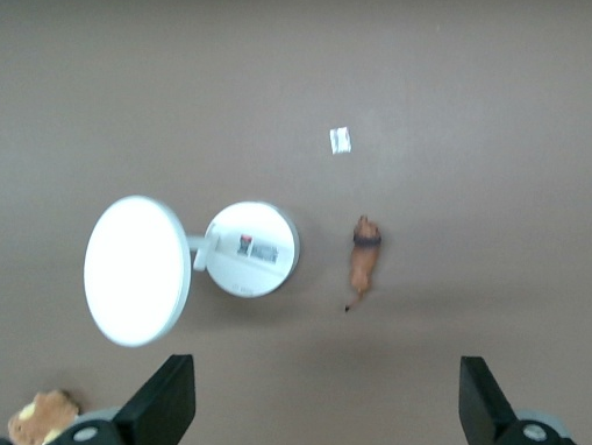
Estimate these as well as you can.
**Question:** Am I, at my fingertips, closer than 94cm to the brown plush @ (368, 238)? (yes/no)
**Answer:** Yes.

